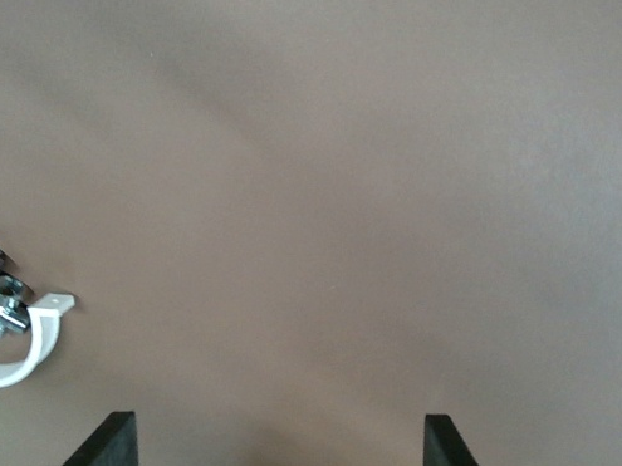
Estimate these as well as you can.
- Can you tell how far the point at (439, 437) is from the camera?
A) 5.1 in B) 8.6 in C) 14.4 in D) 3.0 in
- A
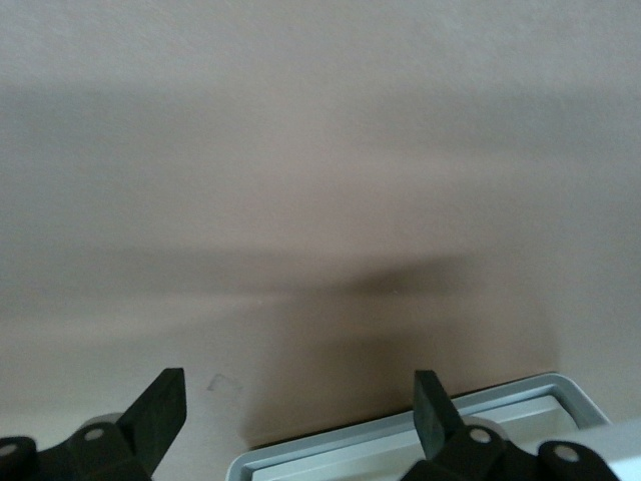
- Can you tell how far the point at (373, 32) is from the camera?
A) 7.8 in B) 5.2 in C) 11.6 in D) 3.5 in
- A
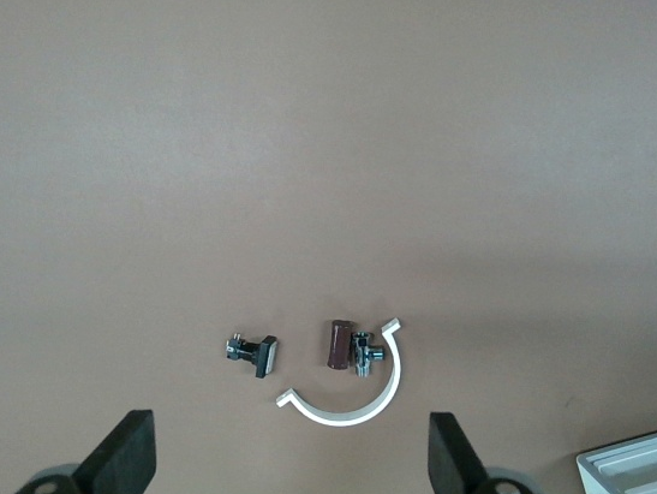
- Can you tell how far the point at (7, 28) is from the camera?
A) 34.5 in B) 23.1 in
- B
